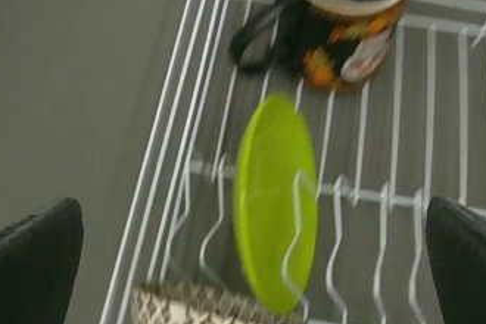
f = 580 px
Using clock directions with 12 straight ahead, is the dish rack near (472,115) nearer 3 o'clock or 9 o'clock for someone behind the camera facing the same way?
3 o'clock
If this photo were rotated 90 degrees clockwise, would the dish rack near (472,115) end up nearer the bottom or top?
Bottom
